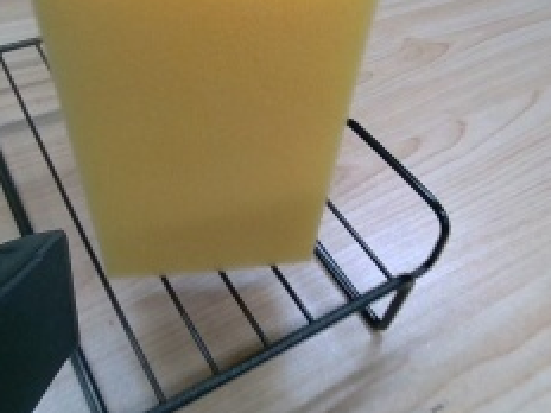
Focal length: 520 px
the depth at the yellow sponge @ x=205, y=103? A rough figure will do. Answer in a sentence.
The yellow sponge @ x=205, y=103 lies at roughly 128 millimeters from the camera.

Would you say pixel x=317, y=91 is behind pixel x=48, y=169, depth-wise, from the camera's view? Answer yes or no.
no

